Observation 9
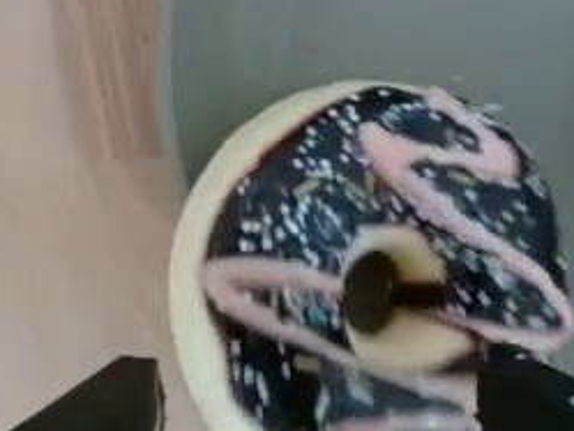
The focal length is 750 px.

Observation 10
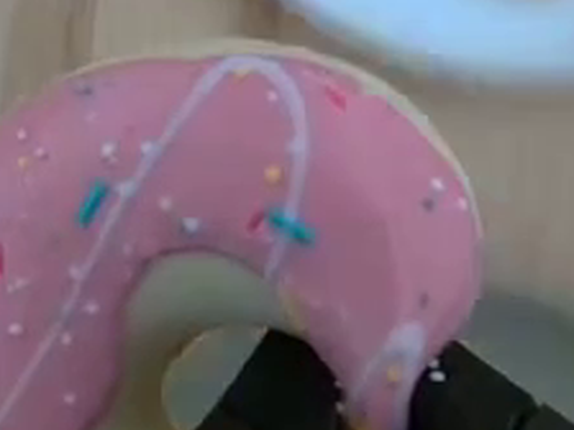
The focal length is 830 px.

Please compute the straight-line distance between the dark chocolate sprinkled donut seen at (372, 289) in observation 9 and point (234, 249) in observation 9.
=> 0.027 m
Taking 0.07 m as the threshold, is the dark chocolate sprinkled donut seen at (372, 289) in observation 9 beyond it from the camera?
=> Yep
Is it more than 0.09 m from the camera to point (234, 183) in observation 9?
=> Yep
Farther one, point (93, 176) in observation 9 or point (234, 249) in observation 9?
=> Point (93, 176) in observation 9
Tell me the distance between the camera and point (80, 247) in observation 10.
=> 0.095 m
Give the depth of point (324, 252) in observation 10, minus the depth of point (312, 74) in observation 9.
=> -0.077 m
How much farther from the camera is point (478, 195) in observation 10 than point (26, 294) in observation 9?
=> 0.048 m
